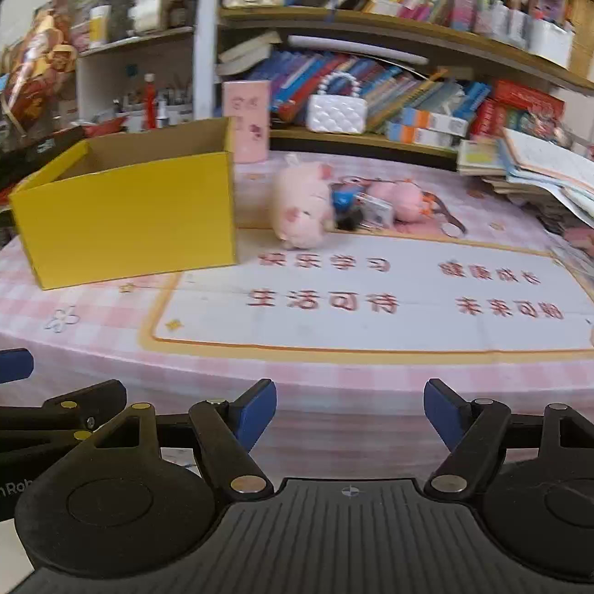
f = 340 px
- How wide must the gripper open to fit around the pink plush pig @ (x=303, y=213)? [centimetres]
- Approximately 6.2 centimetres.
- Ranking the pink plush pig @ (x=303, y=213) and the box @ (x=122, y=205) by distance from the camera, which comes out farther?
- The pink plush pig, I'd say.
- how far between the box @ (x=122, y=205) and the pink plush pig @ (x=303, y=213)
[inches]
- roughly 7.0 inches
